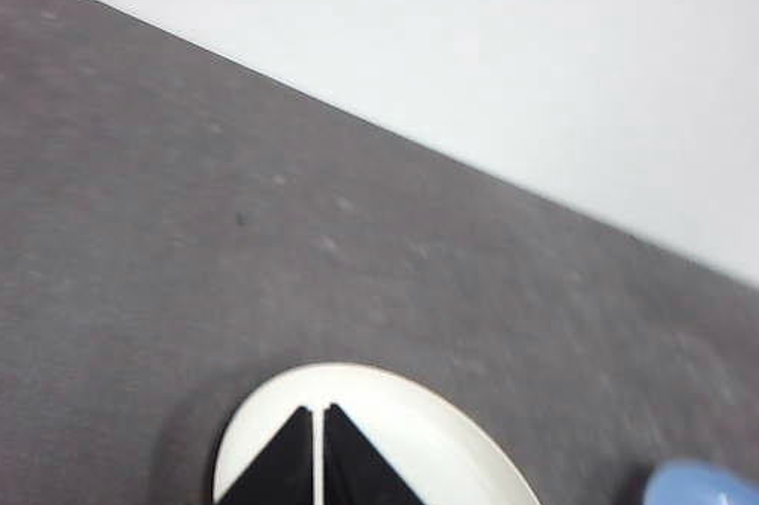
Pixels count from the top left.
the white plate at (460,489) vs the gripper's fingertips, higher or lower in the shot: lower
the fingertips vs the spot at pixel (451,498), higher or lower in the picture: higher
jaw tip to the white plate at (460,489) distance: 31.6 cm
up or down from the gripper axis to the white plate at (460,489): down
